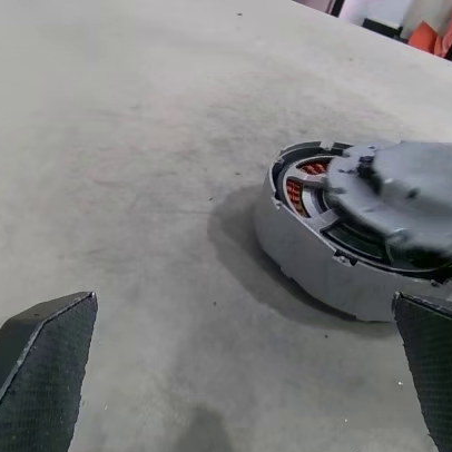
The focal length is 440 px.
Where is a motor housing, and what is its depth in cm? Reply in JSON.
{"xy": [318, 274], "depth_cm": 16.0}
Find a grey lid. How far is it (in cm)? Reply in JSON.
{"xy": [441, 200], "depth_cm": 15.6}
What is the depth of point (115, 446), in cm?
11.4
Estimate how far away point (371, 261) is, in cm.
15.2
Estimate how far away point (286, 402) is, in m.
0.14
